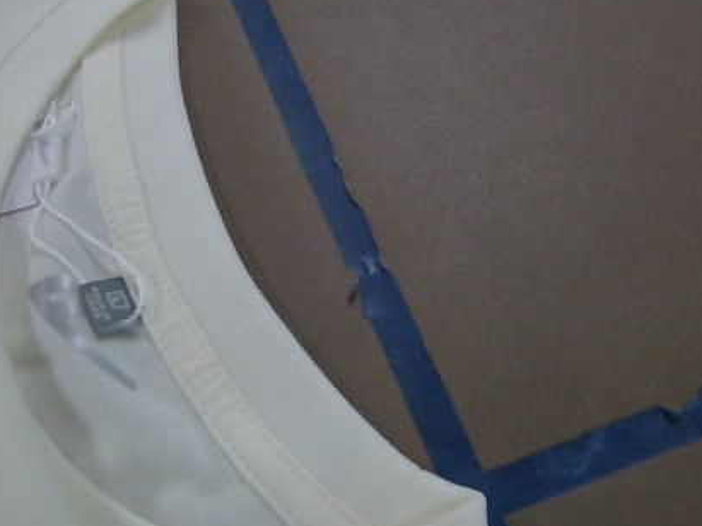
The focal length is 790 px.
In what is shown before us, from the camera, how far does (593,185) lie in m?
0.206

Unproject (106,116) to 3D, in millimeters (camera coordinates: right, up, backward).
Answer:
(-67, 40, -216)

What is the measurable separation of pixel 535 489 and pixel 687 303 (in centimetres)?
5.9

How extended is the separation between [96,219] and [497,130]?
10.9 centimetres

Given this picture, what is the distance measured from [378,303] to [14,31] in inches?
5.40

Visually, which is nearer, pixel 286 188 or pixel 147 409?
pixel 147 409

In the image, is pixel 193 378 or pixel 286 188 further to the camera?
pixel 286 188

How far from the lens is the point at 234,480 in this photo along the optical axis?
174 mm

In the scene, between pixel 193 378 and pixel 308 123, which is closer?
pixel 193 378

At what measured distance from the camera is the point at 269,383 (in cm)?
18.3

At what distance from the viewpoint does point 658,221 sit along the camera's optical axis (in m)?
0.201

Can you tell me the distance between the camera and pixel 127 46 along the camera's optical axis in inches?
8.93

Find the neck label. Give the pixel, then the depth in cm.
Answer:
(108, 306), 19.3 cm

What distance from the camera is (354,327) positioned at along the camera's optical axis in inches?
7.56

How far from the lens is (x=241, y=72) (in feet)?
0.737

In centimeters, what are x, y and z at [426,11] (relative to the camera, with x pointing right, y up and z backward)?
(2.2, 7.3, -23.1)

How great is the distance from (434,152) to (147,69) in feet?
0.280

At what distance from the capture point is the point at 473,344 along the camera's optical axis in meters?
0.189
